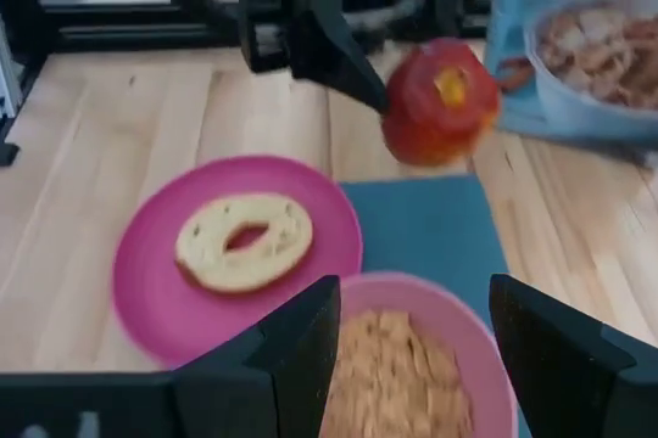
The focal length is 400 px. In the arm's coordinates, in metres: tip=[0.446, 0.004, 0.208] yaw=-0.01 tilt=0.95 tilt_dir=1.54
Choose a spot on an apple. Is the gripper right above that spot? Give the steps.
Apple: pixel (442, 89)
Spot straight below the gripper: (391, 400)
Gap right in the picture: about 0.025 m
Gap up in the picture: about 0.143 m
Picture right, in the arm's axes = (cos(yaw), sin(yaw)) = (cos(-0.01), sin(-0.01)) = (1.000, -0.010)
Picture up, in the arm's axes = (-sin(yaw), cos(yaw)) = (0.010, 1.000)
Move = gap right * picture right + gap up * picture up = 0.025 * (1.000, -0.010) + 0.143 * (0.010, 1.000) = (0.026, 0.143) m
New position = tip + move = (0.446, 0.004) + (0.026, 0.143) = (0.472, 0.147) m
Length of the move = sqrt(0.026^2 + 0.143^2) = 0.145 m
Lined up (within 0.02 m)? 0.145 >= 0.02, so no
